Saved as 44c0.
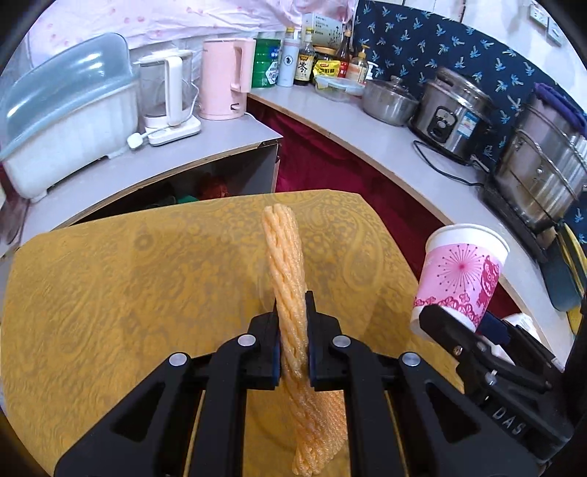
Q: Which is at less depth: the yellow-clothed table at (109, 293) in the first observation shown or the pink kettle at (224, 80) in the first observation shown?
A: the yellow-clothed table
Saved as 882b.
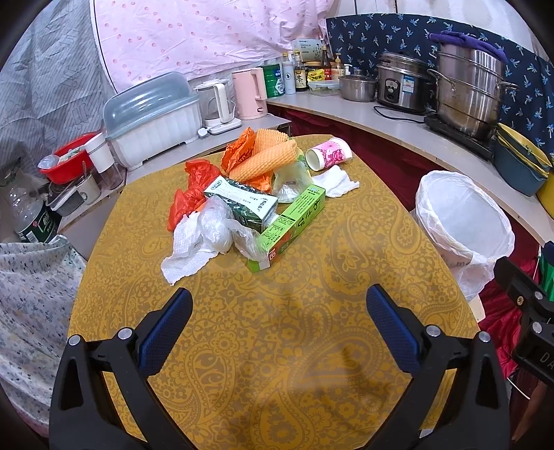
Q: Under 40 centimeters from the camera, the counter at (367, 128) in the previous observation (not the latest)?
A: no
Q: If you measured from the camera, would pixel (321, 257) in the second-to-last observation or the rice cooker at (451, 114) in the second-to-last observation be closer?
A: pixel (321, 257) in the second-to-last observation
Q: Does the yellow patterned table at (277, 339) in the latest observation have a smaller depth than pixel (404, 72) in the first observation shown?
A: yes
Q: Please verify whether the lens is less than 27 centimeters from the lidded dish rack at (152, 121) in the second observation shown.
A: no
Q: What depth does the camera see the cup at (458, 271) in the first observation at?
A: 13 centimeters
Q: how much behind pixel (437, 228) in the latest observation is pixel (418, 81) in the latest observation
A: 29 centimeters
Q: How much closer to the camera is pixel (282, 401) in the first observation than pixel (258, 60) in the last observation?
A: 75 centimeters
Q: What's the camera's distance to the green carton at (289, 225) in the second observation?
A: 30 centimeters
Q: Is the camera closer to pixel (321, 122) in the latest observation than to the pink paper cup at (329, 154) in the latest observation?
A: no
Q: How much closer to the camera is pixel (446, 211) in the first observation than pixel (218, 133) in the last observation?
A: 44 centimeters
